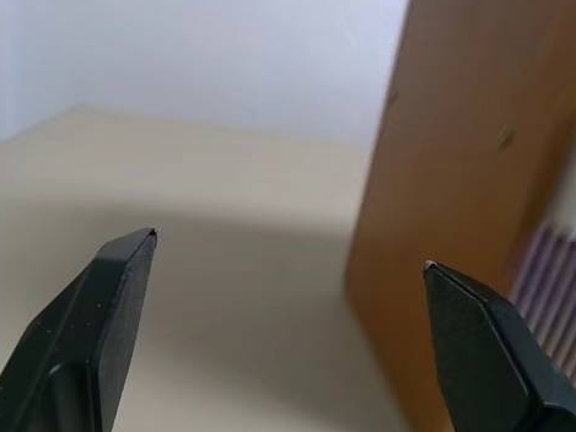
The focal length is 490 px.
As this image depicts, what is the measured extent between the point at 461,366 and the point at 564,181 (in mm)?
100

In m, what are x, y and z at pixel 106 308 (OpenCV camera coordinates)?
(-0.028, 0.014, 0.073)

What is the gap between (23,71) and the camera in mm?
713

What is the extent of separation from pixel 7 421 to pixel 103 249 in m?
0.039

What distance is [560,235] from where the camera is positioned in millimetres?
170

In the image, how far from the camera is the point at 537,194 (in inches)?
6.60

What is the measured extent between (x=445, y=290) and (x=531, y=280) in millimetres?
93

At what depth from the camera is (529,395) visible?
72 mm

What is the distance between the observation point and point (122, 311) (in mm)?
80

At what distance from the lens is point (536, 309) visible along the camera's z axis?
18.3 cm

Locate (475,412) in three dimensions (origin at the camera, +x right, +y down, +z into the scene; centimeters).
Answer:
(3.3, 3.5, 8.6)

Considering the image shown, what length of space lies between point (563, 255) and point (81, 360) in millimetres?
166

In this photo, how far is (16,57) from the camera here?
707mm

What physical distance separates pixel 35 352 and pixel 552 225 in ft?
0.534

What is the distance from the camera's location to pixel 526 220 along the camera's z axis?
170 millimetres

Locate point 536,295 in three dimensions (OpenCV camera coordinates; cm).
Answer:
(9.0, 2.9, 18.0)

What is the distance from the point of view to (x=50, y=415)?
63 mm
